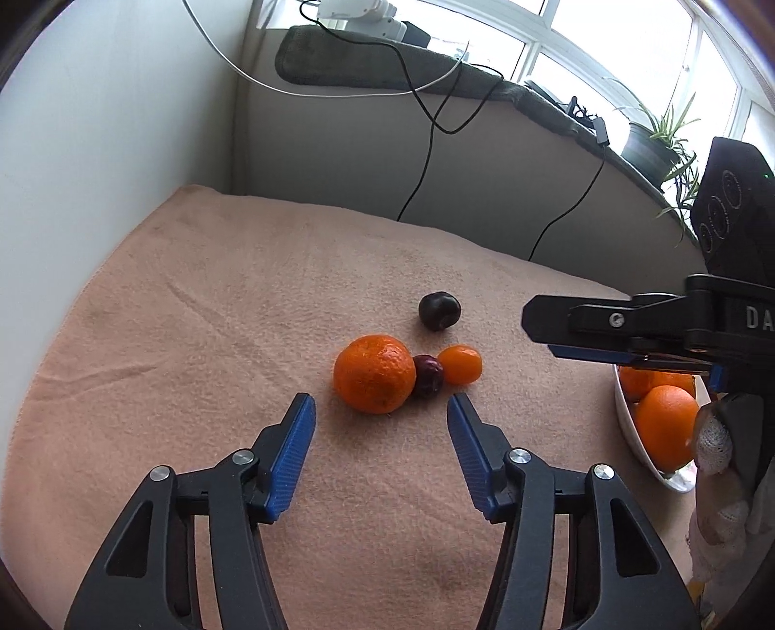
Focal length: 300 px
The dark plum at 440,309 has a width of 3cm.
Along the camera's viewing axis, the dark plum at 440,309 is 19cm out.
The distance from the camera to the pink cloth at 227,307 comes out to 17cm.
